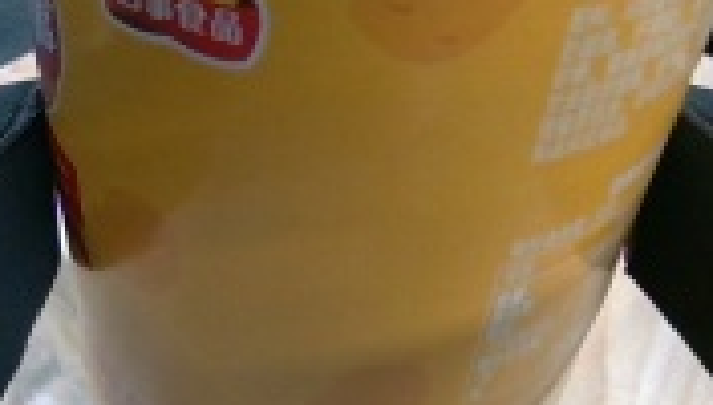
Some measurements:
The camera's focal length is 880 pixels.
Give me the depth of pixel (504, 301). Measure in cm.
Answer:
7.7
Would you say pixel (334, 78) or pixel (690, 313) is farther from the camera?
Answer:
pixel (690, 313)
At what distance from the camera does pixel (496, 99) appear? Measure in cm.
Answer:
6.0
